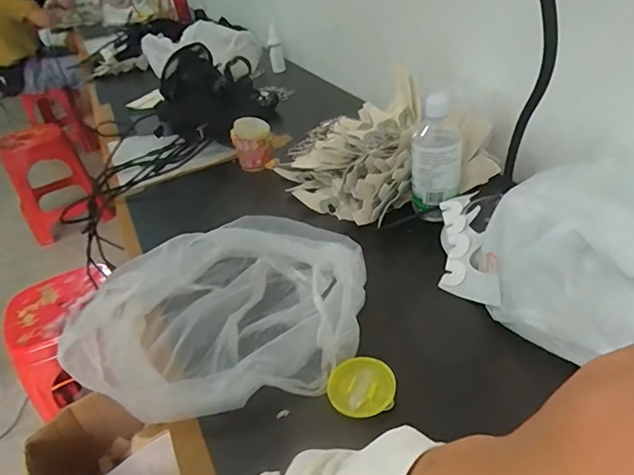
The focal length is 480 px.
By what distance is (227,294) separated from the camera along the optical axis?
57.9 centimetres

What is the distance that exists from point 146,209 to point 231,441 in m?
0.597

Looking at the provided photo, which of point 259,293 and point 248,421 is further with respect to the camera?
point 259,293

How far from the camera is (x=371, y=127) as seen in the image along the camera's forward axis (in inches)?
30.50

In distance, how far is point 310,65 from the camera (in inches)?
55.01

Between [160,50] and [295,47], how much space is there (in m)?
0.390

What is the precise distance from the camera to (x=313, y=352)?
1.658ft

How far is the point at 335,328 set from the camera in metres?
0.498

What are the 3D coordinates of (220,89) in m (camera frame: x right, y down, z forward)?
(-0.201, -0.311, 1.017)

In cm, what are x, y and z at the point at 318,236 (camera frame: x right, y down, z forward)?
(0.3, -0.2, 64.7)

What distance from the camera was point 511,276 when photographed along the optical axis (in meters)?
0.497

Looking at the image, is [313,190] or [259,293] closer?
[259,293]

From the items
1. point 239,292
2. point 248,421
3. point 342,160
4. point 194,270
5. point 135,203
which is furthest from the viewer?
point 135,203

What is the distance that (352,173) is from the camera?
71.1 cm

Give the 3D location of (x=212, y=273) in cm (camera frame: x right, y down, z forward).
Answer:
(-14.2, 5.0, 66.1)

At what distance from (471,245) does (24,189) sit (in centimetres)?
193.7

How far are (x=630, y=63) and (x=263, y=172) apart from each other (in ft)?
2.030

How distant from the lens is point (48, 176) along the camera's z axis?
200.8 cm

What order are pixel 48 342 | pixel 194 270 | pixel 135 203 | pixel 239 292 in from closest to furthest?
1. pixel 239 292
2. pixel 194 270
3. pixel 135 203
4. pixel 48 342

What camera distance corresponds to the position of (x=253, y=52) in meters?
1.383

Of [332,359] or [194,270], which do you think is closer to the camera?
[332,359]

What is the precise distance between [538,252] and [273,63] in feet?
3.504

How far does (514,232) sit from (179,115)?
799mm
